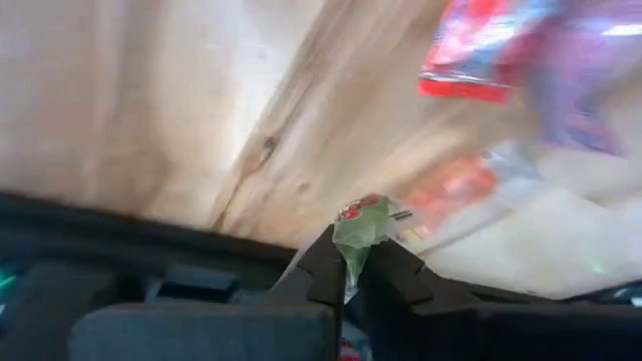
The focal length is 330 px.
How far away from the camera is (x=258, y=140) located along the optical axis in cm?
12.1

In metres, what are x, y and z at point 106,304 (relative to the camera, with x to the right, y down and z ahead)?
(-0.085, 0.047, 0.126)

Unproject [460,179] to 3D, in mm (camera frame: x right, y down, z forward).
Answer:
(61, -2, 144)

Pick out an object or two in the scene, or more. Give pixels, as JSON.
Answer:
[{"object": "small green-wrapped candy", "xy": [358, 223]}]

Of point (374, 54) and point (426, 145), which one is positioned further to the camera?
point (426, 145)

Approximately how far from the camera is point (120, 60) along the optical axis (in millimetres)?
92

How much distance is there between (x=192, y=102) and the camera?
4.14 inches

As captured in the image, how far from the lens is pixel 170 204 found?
151 mm

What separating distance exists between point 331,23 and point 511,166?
0.333 ft

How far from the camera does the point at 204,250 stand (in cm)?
15.9

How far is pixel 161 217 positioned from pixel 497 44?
0.512ft

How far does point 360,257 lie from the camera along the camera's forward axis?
3.46 inches

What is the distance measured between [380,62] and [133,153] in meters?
0.10

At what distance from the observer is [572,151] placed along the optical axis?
0.13 metres

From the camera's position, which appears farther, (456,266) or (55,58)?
(456,266)

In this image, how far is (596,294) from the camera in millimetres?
288

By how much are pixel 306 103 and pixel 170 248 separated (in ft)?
0.32

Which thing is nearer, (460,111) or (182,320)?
(182,320)
